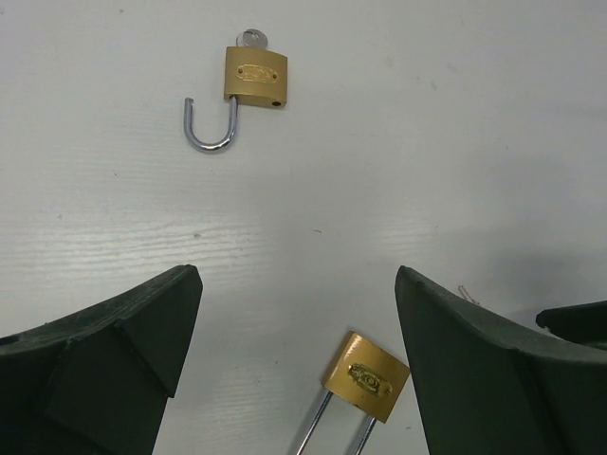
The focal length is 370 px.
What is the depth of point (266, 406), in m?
0.26
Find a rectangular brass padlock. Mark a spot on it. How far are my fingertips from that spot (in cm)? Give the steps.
Where the fingertips would meet: pixel (296, 271), depth ≈ 15.0 cm
Rectangular brass padlock: pixel (256, 71), depth ≈ 28.0 cm
Forward = object depth - fingertip depth = 28.0 - 15.0 = 13.0 cm
Right of the fingertips ≈ -3.4 cm
Down from the fingertips ≈ -13.7 cm
Straight-line distance = √(forward² + right² + down²) = √(13.0² + (-3.4)² + (-13.7)²) = 19.2 cm
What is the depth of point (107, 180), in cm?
25.7
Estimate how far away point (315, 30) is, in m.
0.32
